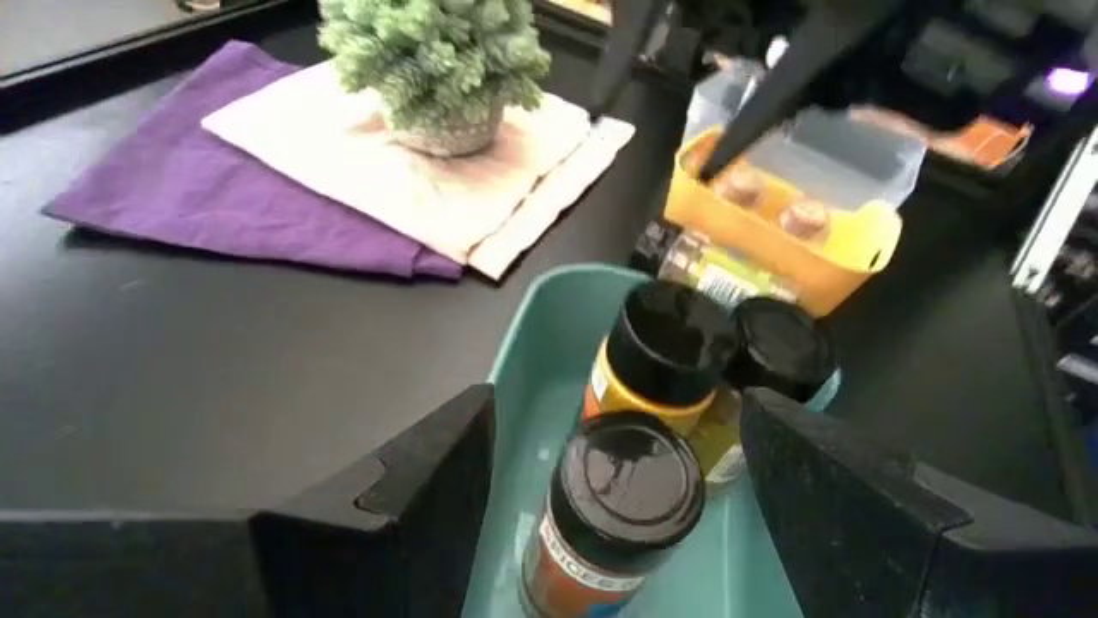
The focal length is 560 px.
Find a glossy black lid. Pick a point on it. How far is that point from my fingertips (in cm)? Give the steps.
Where the fingertips would meet: at (605, 412), depth ≈ 11.0 cm
Glossy black lid: at (783, 361), depth ≈ 20.8 cm
Ahead = object depth - fingertip depth = 20.8 - 11.0 = 9.8 cm
Right of the fingertips ≈ 7.6 cm
Down from the fingertips ≈ -0.2 cm
Distance = sqrt(ahead^2 + right^2 + down^2) = sqrt(9.8^2 + 7.6^2 + (-0.2)^2) = 12.4 cm
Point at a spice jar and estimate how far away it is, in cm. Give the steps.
Position in the image: (627, 488)
Opposite edges: (547, 499), (675, 545)
Size in pixels = sqrt((675 - 547)^2 + (545 - 499)^2) = 136 px
Real size ≈ 4.0 cm
Distance from the camera = focal length * real size / size in pixels = 560 * 4.0 / 136 = 16.5 cm
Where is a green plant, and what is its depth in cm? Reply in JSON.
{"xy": [452, 59], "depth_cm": 33.5}
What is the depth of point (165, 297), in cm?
30.2
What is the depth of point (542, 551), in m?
0.19
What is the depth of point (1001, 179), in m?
0.56
